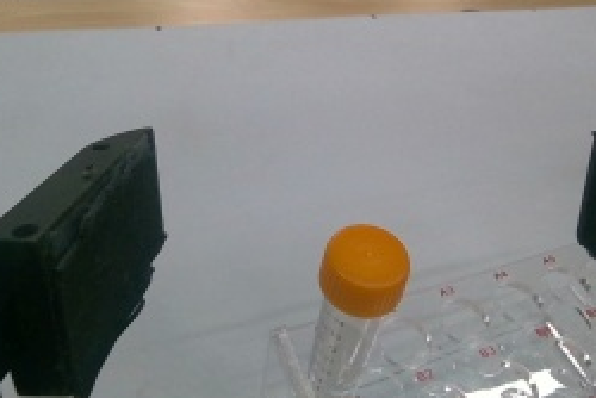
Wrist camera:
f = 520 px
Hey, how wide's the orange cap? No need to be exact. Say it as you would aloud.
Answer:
Two centimetres
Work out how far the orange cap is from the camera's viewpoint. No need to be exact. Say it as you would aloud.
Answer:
Twelve centimetres
